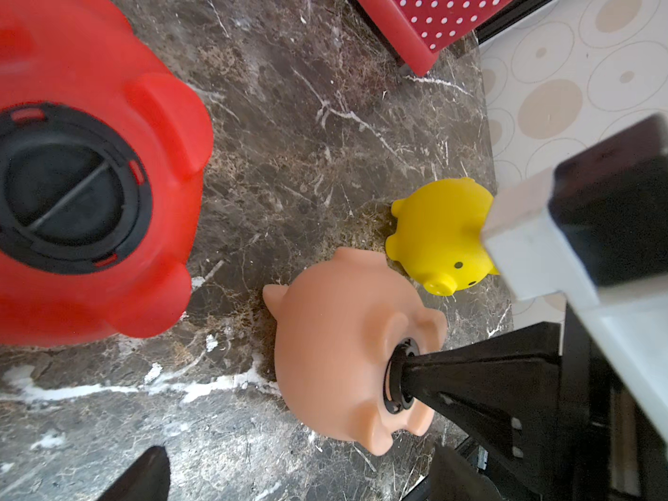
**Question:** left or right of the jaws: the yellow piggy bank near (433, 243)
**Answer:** right

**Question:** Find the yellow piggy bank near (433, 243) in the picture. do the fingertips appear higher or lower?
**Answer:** Lower

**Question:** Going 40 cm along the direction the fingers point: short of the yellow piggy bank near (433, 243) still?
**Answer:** No

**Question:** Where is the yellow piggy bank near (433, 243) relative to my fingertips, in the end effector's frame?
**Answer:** Right: 13.4 cm, down: 2.1 cm, forward: 23.6 cm

